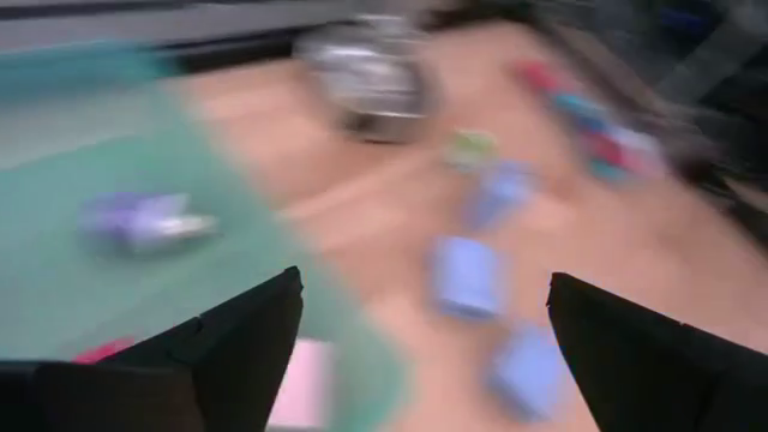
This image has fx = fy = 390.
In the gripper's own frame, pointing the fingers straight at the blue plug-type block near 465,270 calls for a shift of 1.8 inches right and 3.0 inches down.
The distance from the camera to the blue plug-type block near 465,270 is 11.2 inches.
